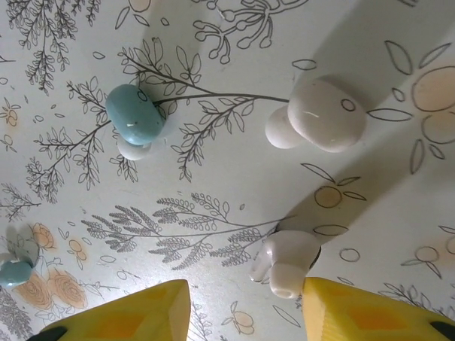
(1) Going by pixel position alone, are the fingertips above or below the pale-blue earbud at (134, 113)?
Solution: Below
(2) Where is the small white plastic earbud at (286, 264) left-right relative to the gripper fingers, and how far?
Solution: Right by 1.3 centimetres
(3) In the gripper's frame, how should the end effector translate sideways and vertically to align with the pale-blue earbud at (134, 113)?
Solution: Left by 3.7 centimetres; up by 5.1 centimetres
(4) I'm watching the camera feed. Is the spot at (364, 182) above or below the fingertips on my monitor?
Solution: Above
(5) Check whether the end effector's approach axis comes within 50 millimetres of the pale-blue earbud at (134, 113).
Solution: No
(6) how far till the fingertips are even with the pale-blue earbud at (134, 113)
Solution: 2.9 centimetres
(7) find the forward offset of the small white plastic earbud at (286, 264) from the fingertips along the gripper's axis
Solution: 0.6 centimetres
